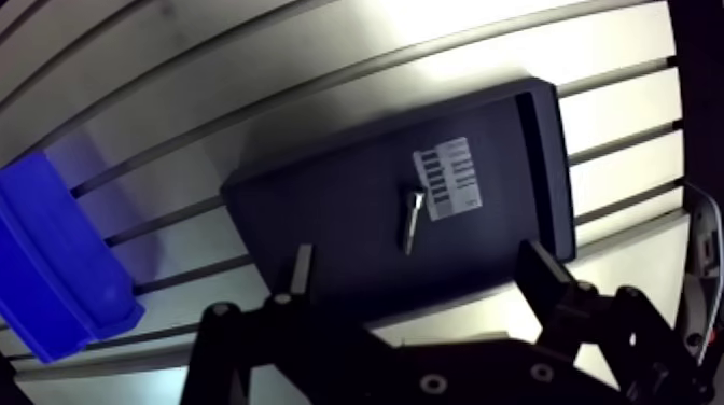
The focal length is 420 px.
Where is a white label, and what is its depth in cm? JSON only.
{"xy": [443, 162], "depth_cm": 25.4}
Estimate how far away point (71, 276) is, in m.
0.252
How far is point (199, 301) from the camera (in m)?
0.323
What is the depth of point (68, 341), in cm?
30.7
